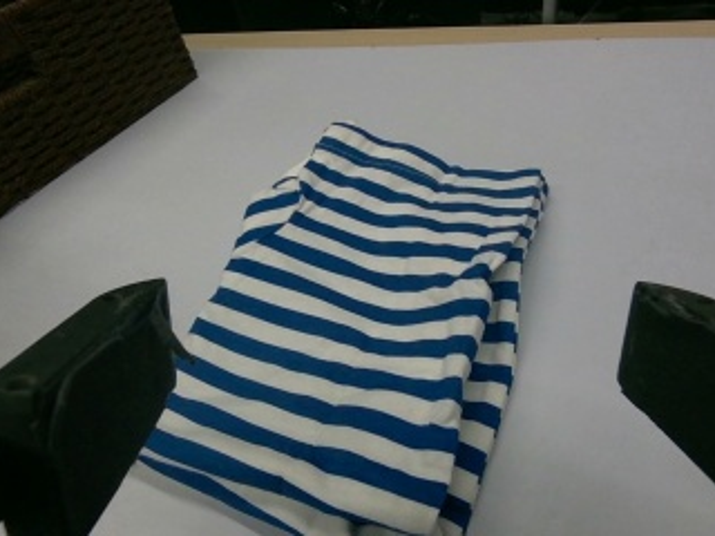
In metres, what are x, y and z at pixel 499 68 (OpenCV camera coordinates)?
(0.116, -0.164, 0.397)

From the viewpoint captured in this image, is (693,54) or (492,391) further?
(693,54)

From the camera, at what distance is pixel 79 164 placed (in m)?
0.419

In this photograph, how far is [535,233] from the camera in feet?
0.843

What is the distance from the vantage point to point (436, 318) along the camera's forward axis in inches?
8.02

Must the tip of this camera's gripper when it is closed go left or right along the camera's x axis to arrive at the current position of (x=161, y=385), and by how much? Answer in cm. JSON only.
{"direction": "left", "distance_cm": 4.1}

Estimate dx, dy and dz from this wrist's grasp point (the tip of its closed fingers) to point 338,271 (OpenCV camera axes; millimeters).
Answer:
(-17, -7, 128)

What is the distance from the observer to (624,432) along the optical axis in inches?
7.02

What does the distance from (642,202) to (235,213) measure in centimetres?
24.1

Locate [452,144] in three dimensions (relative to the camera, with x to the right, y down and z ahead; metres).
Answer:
(0.065, -0.085, 0.332)

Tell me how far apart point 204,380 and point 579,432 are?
15.6 cm

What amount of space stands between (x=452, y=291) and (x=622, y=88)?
0.791ft

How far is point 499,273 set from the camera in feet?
0.719

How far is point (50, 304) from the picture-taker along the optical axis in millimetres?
290

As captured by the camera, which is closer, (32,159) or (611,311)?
(611,311)

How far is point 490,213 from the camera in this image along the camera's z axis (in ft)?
0.807

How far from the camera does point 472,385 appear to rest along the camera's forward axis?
196 millimetres

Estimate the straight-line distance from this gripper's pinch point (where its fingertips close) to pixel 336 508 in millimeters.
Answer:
83

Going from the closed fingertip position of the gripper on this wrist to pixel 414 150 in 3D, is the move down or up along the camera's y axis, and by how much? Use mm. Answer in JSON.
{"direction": "up", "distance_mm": 77}

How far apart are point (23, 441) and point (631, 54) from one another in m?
0.443

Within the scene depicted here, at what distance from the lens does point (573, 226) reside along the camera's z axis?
0.255 meters

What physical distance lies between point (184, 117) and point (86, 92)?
0.269 feet

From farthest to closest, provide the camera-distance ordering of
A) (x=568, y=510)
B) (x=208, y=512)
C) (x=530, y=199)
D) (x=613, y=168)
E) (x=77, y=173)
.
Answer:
1. (x=77, y=173)
2. (x=613, y=168)
3. (x=530, y=199)
4. (x=208, y=512)
5. (x=568, y=510)

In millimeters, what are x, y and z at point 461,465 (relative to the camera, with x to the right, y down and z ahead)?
(37, 71, 174)

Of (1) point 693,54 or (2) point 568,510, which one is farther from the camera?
(1) point 693,54

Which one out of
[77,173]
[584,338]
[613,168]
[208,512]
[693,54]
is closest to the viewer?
[208,512]

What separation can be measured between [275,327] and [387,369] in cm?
6.1
